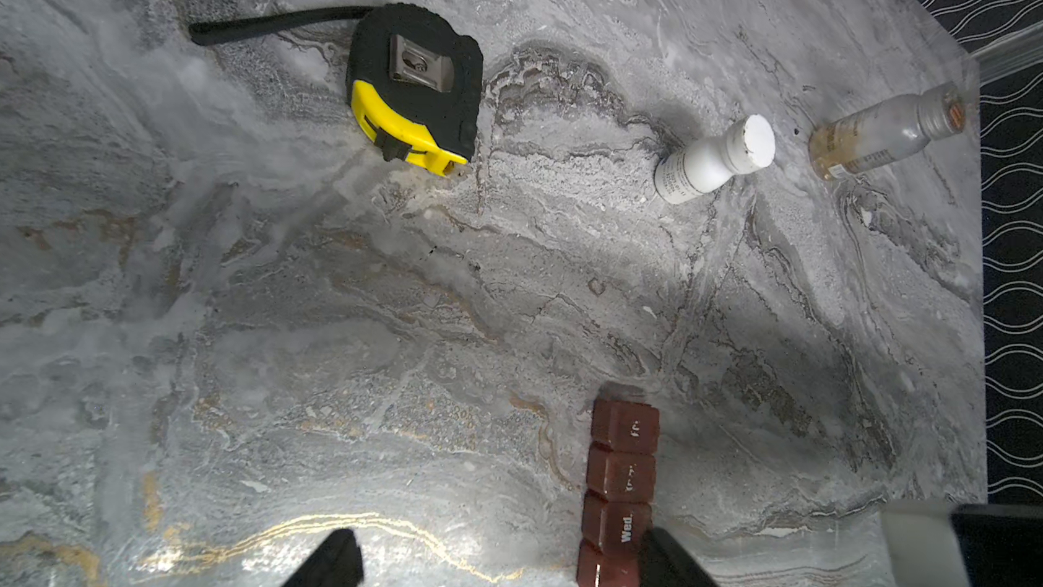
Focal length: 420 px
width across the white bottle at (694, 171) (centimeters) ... 3
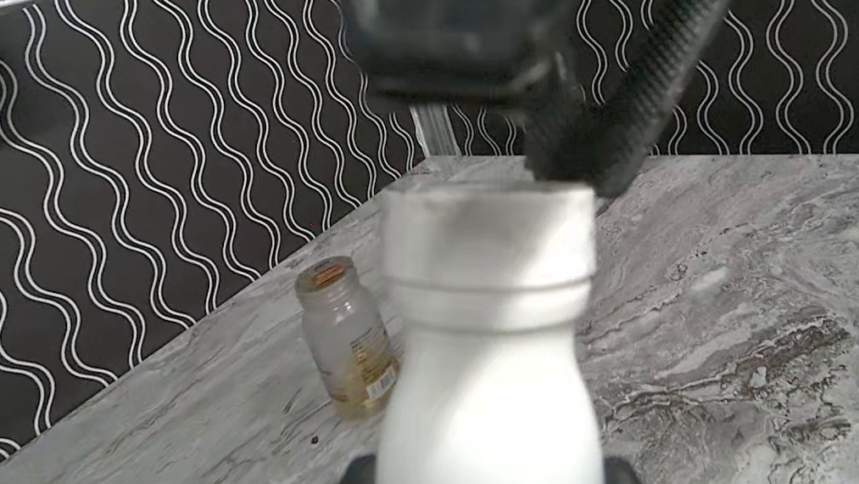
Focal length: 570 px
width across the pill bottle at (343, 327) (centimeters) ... 5
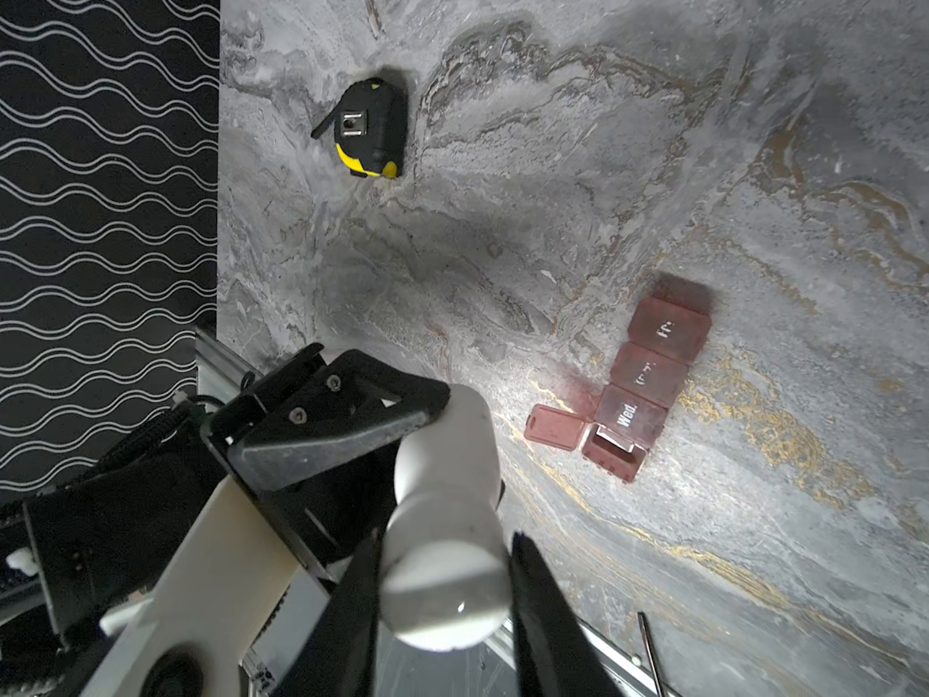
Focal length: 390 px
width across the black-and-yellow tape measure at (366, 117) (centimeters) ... 7
